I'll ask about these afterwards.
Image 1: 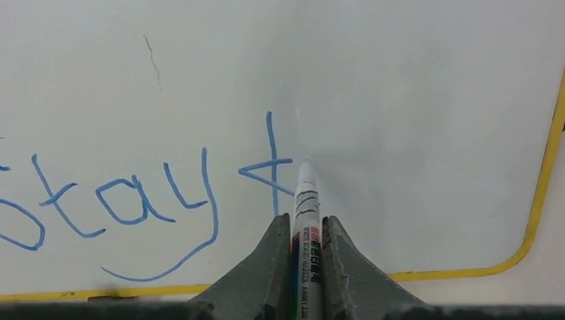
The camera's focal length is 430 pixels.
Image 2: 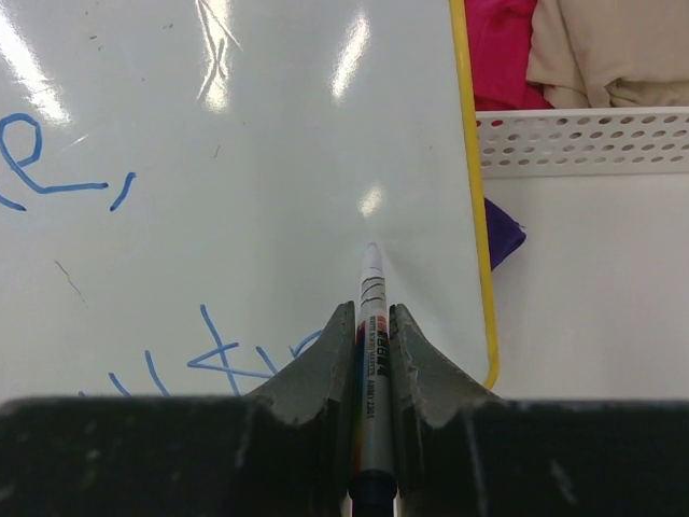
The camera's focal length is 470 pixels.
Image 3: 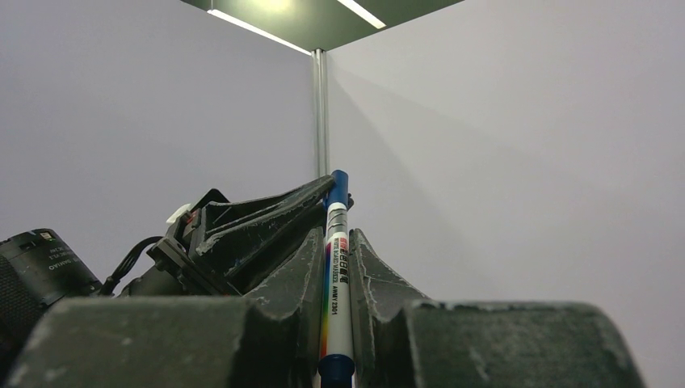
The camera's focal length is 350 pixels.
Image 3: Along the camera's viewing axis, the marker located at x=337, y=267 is 0.10 meters out.
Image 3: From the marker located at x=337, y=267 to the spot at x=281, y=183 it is 0.81 meters.
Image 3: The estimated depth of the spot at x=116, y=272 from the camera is 0.22 meters.
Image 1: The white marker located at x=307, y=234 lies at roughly 0.13 meters from the camera.
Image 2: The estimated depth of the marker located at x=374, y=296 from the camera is 0.15 meters.
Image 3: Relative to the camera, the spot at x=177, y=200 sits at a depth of 0.69 meters.
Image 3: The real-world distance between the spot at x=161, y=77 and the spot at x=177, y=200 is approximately 0.25 meters.
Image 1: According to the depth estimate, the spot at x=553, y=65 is 0.19 meters from the camera.
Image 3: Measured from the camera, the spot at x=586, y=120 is 0.61 meters away.
